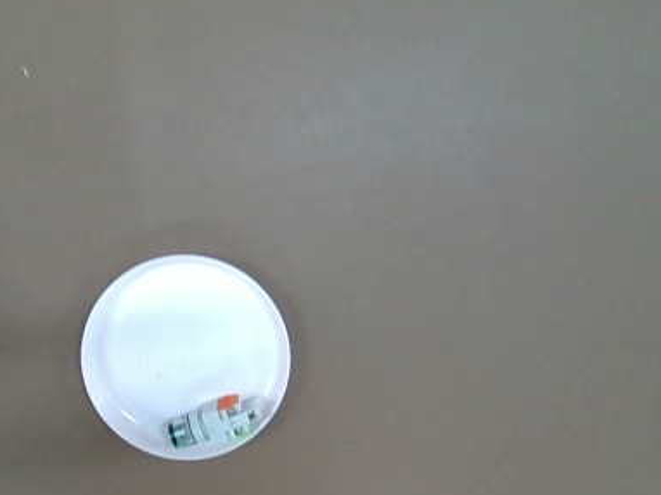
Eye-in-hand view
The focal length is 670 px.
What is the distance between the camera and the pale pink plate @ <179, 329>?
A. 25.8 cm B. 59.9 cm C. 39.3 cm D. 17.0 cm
B.

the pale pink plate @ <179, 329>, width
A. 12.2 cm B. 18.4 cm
B.

